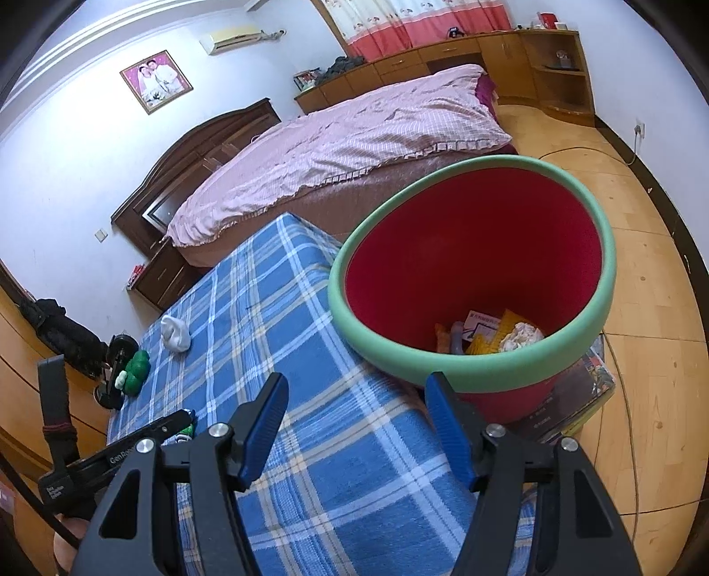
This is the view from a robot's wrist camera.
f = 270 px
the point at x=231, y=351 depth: 28 centimeters
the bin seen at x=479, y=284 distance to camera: 36 centimeters
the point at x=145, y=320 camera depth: 167 centimeters
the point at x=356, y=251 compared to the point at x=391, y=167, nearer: The point at x=356, y=251
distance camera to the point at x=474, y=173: 25 centimeters
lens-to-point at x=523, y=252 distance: 28 centimeters
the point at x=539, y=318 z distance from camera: 32 centimeters
